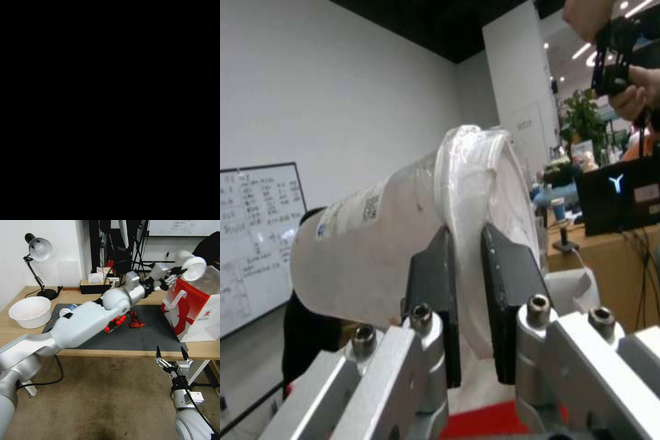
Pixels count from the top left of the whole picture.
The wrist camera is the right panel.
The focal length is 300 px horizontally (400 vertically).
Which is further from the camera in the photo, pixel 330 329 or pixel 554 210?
pixel 554 210

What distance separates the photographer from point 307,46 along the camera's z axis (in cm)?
308.6

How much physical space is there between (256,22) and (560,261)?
292.5cm

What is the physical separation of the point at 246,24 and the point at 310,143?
2.913 ft

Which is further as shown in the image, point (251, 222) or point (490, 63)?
point (490, 63)

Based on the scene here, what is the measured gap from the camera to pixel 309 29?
10.337 feet

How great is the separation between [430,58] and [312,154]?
3309mm

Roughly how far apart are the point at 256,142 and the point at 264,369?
140.5 centimetres

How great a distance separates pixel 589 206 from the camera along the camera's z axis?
4.818ft

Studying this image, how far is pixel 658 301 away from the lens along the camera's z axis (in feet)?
4.442

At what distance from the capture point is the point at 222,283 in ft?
6.690

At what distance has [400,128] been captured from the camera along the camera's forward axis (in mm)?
4308

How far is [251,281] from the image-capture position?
221.4 cm

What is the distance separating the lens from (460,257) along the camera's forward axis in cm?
12.4

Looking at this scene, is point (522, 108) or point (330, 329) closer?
point (330, 329)

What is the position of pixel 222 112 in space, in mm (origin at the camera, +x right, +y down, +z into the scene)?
(-1676, -621, 2279)

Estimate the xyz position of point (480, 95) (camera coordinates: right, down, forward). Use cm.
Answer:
(81.7, -187.9, 600.8)

